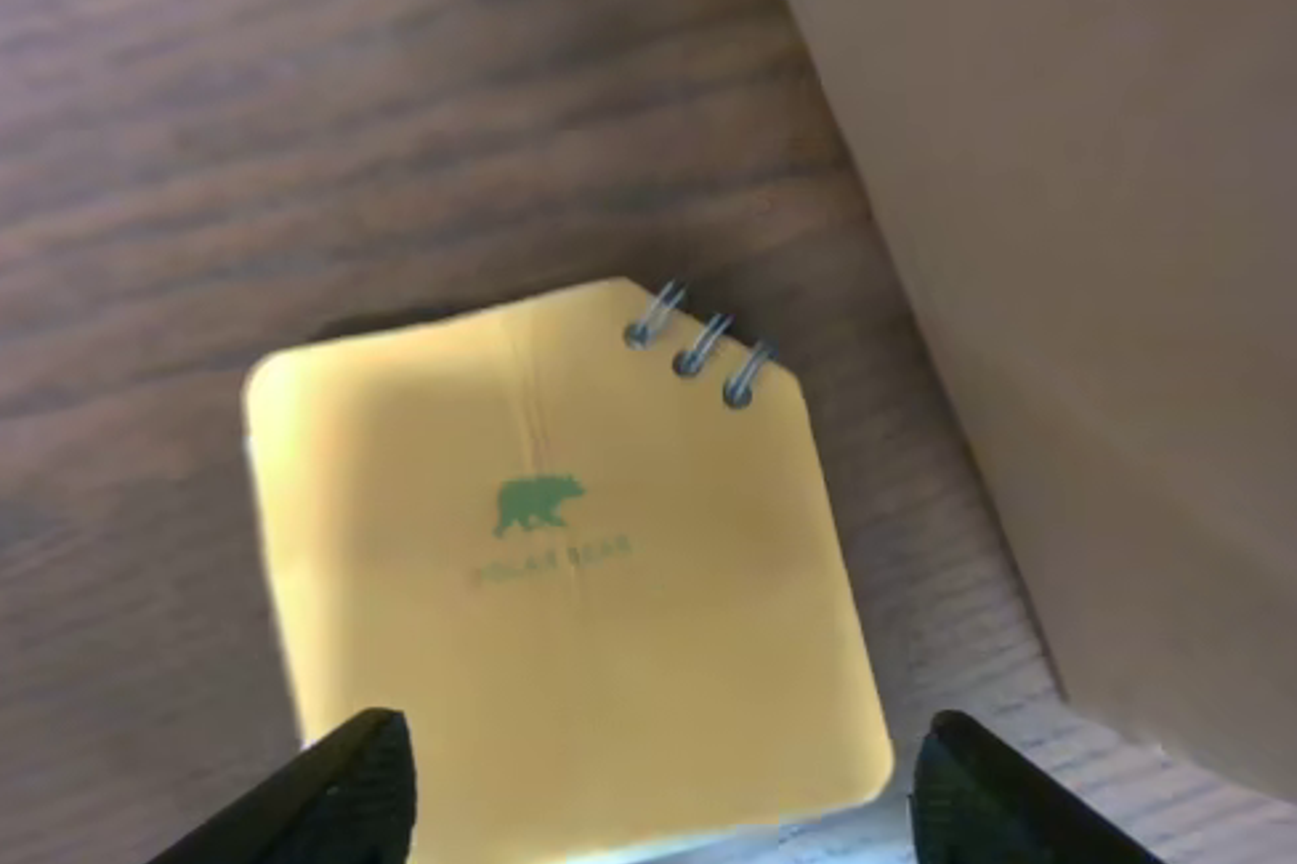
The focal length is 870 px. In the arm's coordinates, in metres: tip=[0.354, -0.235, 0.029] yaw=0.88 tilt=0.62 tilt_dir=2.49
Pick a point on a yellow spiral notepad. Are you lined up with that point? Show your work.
Yellow spiral notepad: pixel (572, 572)
Going straight down, the gripper lands at: (655, 725)
Gap right in the image ≈ -0.012 m
Gap up in the image ≈ 0.021 m
Image right, in the arm's axes = (cos(yaw), sin(yaw)) = (cos(0.88), sin(0.88)) = (0.637, 0.771)
Image up, in the arm's axes = (-sin(yaw), cos(yaw)) = (-0.771, 0.637)
Move = gap right × image right + gap up × image up = -0.012 × (0.637, 0.771) + 0.021 × (-0.771, 0.637) = (-0.024, 0.004) m
Goal = tip + move = (0.354, -0.235) + (-0.024, 0.004) = (0.330, -0.231) m
Distance to move = √((-0.024)² + 0.004²) = 0.024 m
Lined up (within 0.02 m)? 0.024 ≥ 0.02, so no
